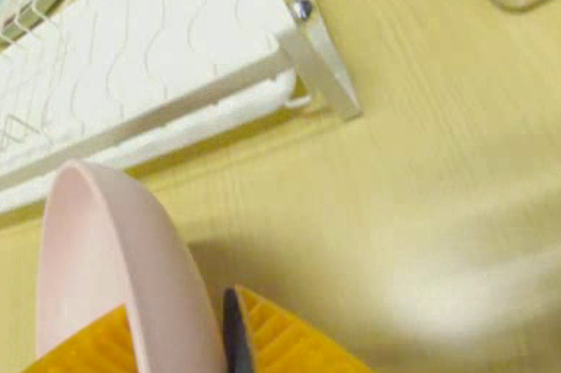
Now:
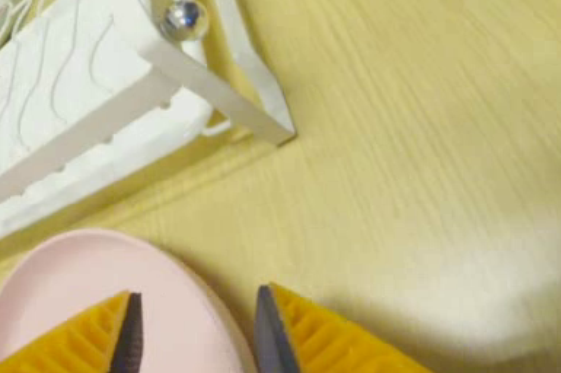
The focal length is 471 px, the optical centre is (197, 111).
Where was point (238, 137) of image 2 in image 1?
[310, 110]
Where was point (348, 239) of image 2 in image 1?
[403, 200]
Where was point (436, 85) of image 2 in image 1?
[476, 87]
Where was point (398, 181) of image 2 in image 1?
[443, 158]
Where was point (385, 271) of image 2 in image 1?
[431, 226]
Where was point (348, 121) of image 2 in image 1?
[405, 109]
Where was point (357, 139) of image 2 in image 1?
[412, 123]
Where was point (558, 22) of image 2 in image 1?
out of view
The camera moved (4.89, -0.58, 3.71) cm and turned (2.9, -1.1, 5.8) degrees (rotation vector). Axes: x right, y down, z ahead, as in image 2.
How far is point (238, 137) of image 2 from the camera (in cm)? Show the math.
Match in image 1: (310, 110)
Lens distortion: small
Without the rotation = (310, 110) rotated by (-2.9, 1.1, -5.8) degrees = (320, 122)
Disparity in x = 320 - 238 = 82 px
Pixels from centre = 320 - 197 = 123 px
Depth = (focal length * move right - pixels from centre * move ahead) / disparity = (471 * 4.89 - 123 * 3.71) / 82 = (2303.19 - 456.33) / 82 = 1846.86 / 82 = 22.5 cm
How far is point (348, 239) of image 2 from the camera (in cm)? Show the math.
Match in image 1: (403, 200)
Lens distortion: too large to triangulate
Depth by eye: about 15.7 cm
